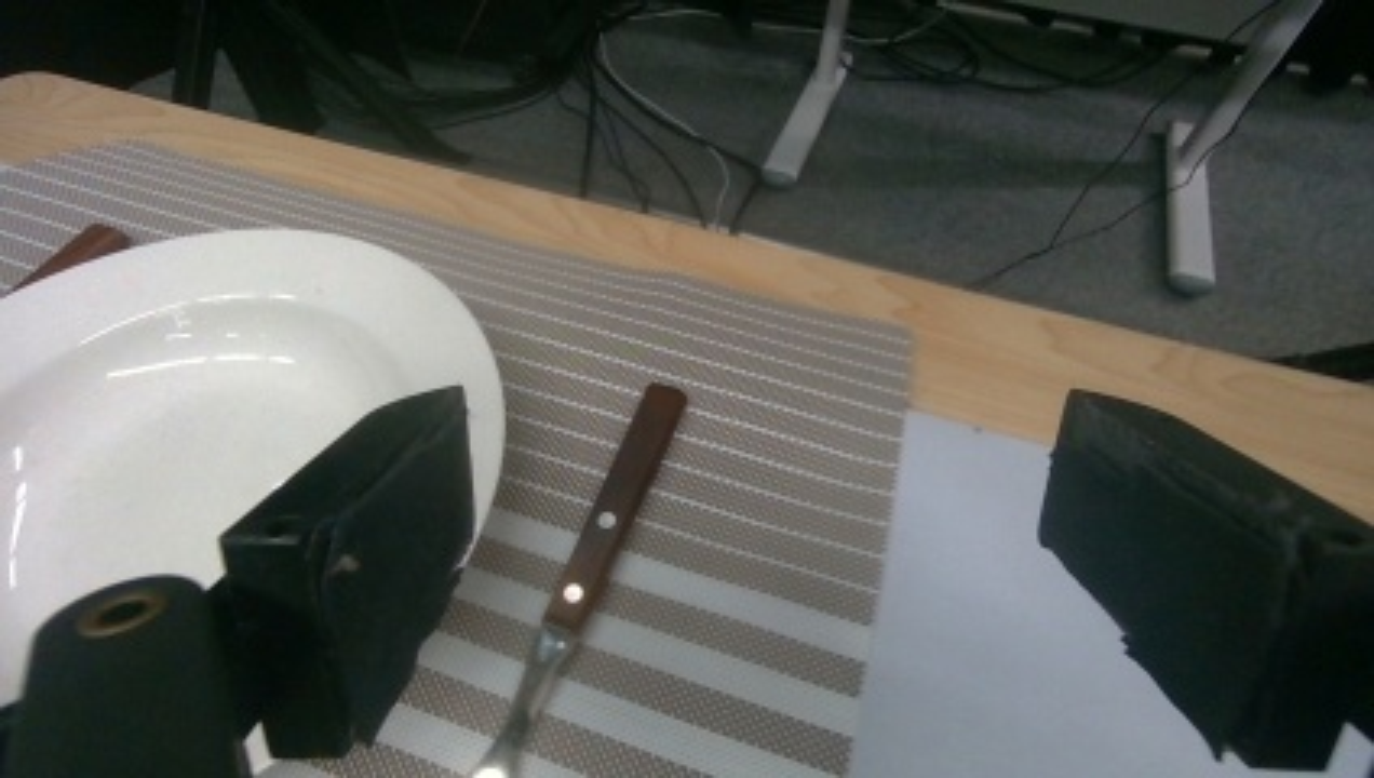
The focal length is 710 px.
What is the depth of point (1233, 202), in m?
1.380
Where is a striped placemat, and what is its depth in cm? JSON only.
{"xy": [714, 682], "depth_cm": 21.5}
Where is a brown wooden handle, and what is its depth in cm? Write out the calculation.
Position in the image: (646, 442)
Opposite edges: (562, 628), (670, 389)
Span in pixels = sqrt((670 - 562)^2 + (628 - 389)^2) = 262 px
Real span ≈ 9.6 cm
Distance from the camera = focal length * real span / span in pixels = 710 * 9.6 / 262 = 26.0 cm
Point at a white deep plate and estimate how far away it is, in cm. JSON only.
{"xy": [202, 351], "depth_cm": 26.7}
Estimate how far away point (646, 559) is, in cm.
23.9
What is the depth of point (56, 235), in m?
0.324
